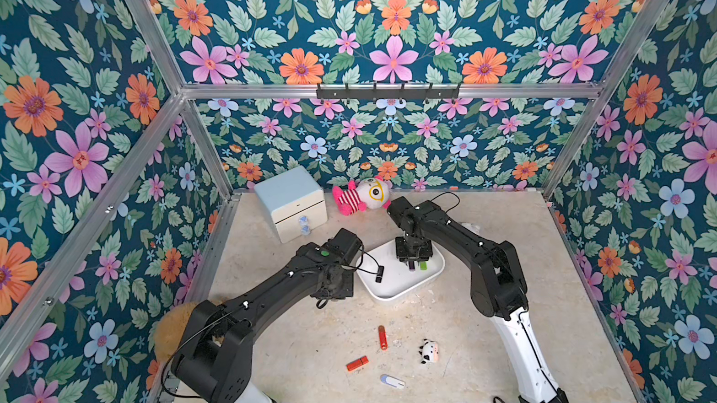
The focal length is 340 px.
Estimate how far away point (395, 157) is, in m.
1.161
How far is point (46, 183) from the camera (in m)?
0.590
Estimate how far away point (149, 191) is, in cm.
86.1
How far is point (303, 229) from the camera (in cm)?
107.4
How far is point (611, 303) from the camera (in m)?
0.951
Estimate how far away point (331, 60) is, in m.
0.897
